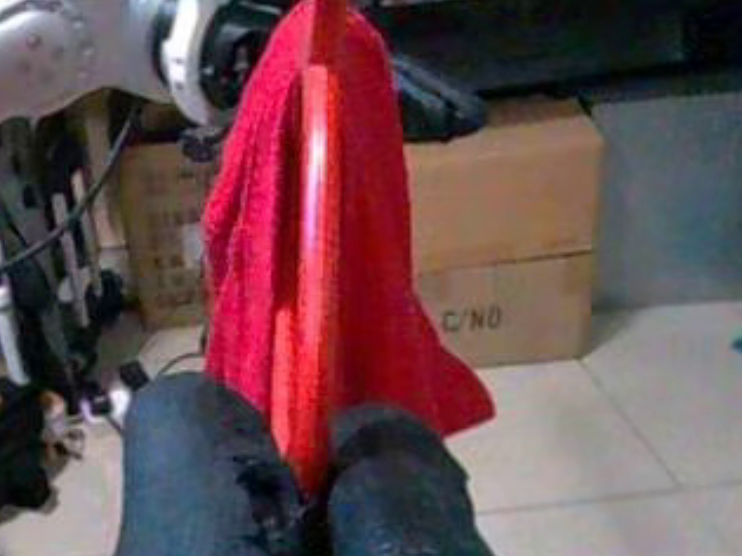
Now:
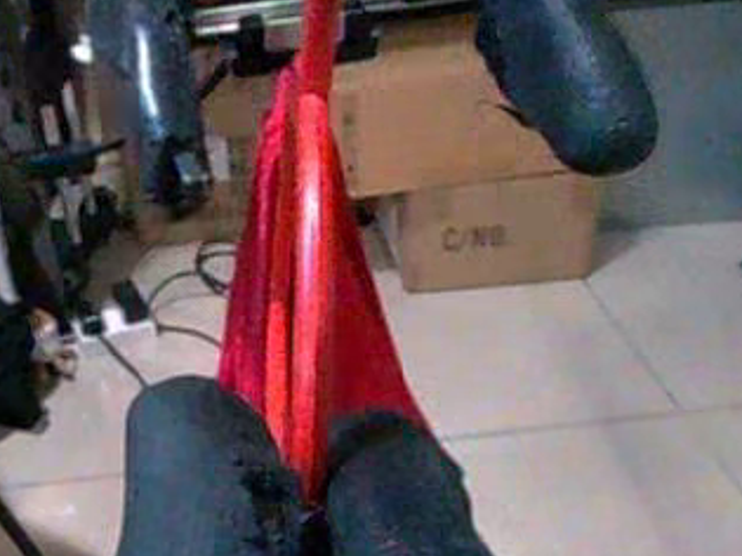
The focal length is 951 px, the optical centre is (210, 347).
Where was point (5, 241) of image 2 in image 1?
[16, 324]
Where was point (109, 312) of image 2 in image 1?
[116, 392]
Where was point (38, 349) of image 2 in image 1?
[48, 430]
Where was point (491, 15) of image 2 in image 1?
moved
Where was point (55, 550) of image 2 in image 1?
out of view
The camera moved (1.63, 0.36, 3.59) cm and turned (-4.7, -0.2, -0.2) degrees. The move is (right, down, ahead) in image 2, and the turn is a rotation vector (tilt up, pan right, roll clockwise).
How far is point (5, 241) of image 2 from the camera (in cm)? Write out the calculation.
In image 1: (16, 324)
Lens distortion: small
With the camera's turn undone = (16, 324) rotated by (4.7, 0.2, 0.2) degrees = (19, 245)
Shift in x = 19 - 5 = 14 px
Pixels from centre = 19 - 210 = -191 px
Depth = (focal length · move right - pixels from centre · move ahead) / shift = (951 · 1.63 - (-191) · 3.59) / 14 = (1550.13 - (-685.69)) / 14 = 2235.82 / 14 = 159.7 cm
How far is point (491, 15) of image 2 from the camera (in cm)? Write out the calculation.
In image 1: it moved, so can't triangulate
Estimated depth ≈ 19.1 cm
